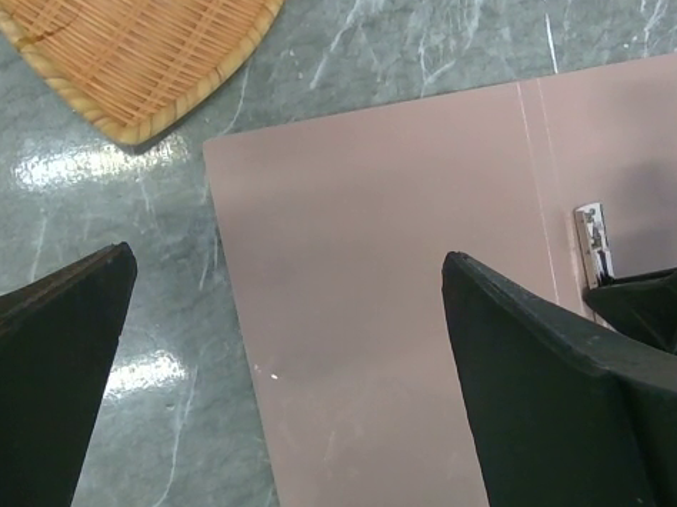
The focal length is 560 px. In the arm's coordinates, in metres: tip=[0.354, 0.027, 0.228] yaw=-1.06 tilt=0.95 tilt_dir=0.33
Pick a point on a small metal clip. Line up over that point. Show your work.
Small metal clip: at (589, 217)
Where the gripper would land: (214, 237)
Offset right in the image ≈ 0.283 m
Offset up in the image ≈ 0.017 m
Image right, in the arm's axes = (cos(yaw), sin(yaw)) = (cos(-1.06), sin(-1.06)) = (0.489, -0.872)
Image up, in the arm's axes = (-sin(yaw), cos(yaw)) = (0.872, 0.489)
Move = offset right × image right + offset up × image up = 0.283 × (0.489, -0.872) + 0.017 × (0.872, 0.489) = (0.153, -0.238) m
Goal = tip + move = (0.354, 0.027) + (0.153, -0.238) = (0.507, -0.211) m
Length of the move = √(0.153² + (-0.238)²) = 0.283 m
Already lined up (within 0.02 m)? 0.283 ≥ 0.02, so no
